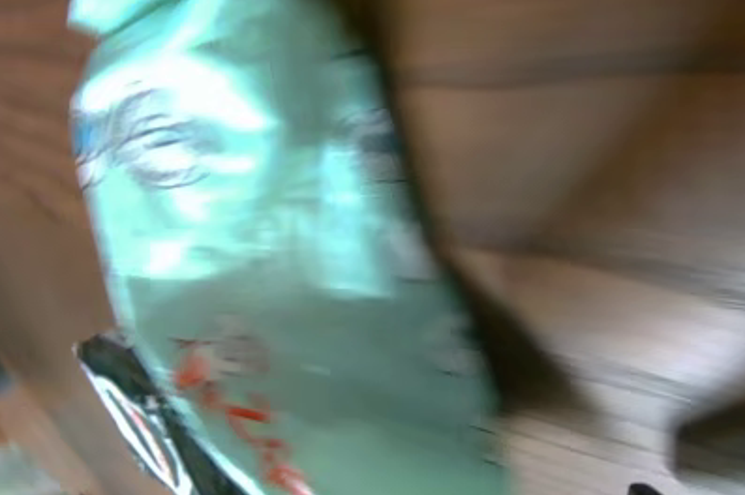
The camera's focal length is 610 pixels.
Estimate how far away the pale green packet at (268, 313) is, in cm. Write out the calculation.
True size ~ 4.7 cm
Edges: (142, 360), (427, 254)
Apparent size = sqrt((427 - 142)**2 + (360 - 254)**2) = 304 px
Depth = focal length * true size / apparent size = 610 * 4.7 / 304 = 9.4 cm
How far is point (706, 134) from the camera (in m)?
0.07
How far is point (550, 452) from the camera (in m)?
0.12
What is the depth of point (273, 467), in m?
0.10
